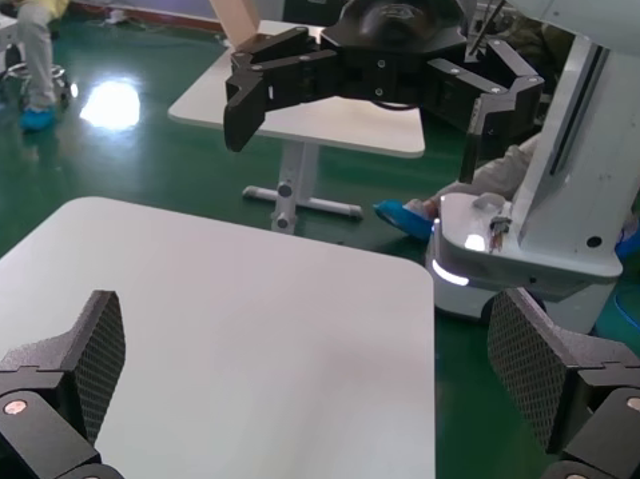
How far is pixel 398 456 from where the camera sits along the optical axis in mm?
578

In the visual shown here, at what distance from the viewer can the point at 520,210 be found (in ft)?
6.397

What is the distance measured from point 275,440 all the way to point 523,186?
1563 mm

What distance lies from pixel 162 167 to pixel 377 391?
2322 mm

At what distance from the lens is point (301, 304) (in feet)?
2.534

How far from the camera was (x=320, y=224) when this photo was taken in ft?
8.318

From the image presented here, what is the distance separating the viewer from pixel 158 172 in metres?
2.702

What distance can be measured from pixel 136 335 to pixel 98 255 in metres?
0.192

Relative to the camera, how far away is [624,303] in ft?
7.829

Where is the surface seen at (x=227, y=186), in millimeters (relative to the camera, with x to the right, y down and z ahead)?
(-431, -245, 2680)

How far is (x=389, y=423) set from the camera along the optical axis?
2.015 feet

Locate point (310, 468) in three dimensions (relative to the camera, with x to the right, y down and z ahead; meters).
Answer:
(-0.010, 0.221, 0.549)

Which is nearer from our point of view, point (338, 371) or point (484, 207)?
point (338, 371)

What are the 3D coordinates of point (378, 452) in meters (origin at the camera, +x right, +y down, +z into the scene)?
(0.058, 0.214, 0.579)

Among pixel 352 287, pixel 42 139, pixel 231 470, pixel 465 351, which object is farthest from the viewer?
pixel 42 139

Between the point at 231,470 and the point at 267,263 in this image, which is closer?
the point at 231,470

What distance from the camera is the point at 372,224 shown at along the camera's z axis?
8.526 ft

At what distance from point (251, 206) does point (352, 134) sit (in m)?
1.249

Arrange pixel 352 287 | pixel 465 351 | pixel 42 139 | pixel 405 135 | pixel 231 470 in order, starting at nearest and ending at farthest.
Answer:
pixel 231 470 < pixel 352 287 < pixel 405 135 < pixel 465 351 < pixel 42 139

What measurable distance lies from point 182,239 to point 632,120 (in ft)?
4.181

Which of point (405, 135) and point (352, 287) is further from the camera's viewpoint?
point (405, 135)

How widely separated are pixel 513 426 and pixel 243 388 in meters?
1.321

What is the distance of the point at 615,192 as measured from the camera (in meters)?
1.714
